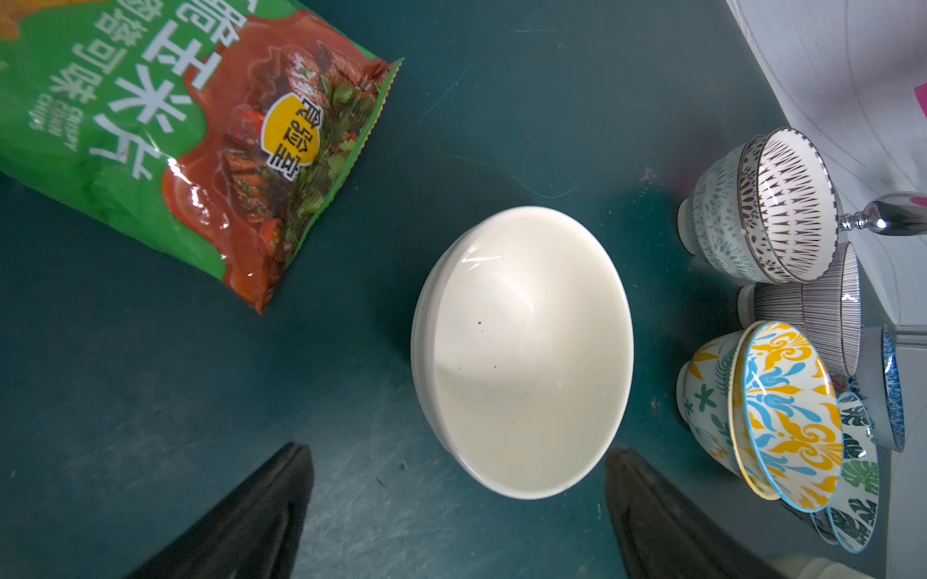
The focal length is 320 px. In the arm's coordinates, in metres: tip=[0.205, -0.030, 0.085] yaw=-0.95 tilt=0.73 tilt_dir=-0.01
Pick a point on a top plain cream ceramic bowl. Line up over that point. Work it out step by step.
Top plain cream ceramic bowl: pixel (523, 338)
Spot straight below the gripper: (388, 404)
Gap right in the image ≈ 0.078 m
Gap up in the image ≈ 0.028 m
Image right, in the arm's axes = (cos(yaw), sin(yaw)) = (cos(-0.95), sin(-0.95)) = (0.582, -0.813)
Image up, in the arm's axes = (-sin(yaw), cos(yaw)) = (0.813, 0.582)
Move = gap right × image right + gap up × image up = 0.078 × (0.582, -0.813) + 0.028 × (0.813, 0.582) = (0.068, -0.047) m
Goal = tip + move = (0.205, -0.030) + (0.068, -0.047) = (0.273, -0.077) m
Length of the move = √(0.068² + (-0.047)²) = 0.083 m
Lined up before moving (within 0.02 m)? 0.083 ≥ 0.02, so no
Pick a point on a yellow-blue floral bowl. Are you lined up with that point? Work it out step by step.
Yellow-blue floral bowl: pixel (790, 399)
Spot straight below the gripper: (388, 404)
Gap right in the image ≈ 0.305 m
Gap up in the image ≈ -0.022 m
Image right, in the arm's axes = (cos(yaw), sin(yaw)) = (cos(-0.95), sin(-0.95)) = (0.582, -0.813)
Image up, in the arm's axes = (-sin(yaw), cos(yaw)) = (0.813, 0.582)
Move = gap right × image right + gap up × image up = 0.305 × (0.582, -0.813) + (-0.022) × (0.813, 0.582) = (0.160, -0.261) m
Goal = tip + move = (0.205, -0.030) + (0.160, -0.261) = (0.365, -0.291) m
Length of the move = √(0.160² + (-0.261)²) = 0.306 m
Lined up (within 0.02 m)? 0.306 ≥ 0.02, so no
